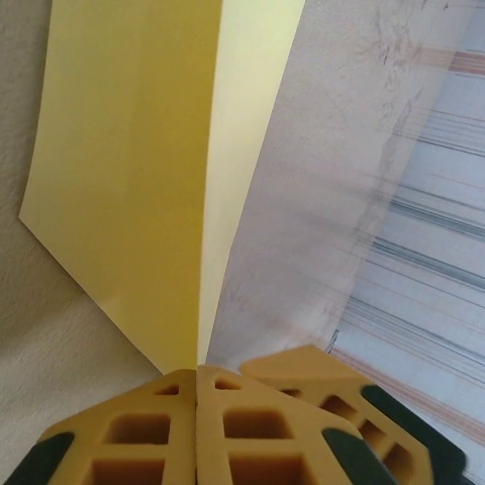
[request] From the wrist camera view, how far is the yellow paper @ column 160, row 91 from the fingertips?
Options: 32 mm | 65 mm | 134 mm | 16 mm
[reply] 65 mm
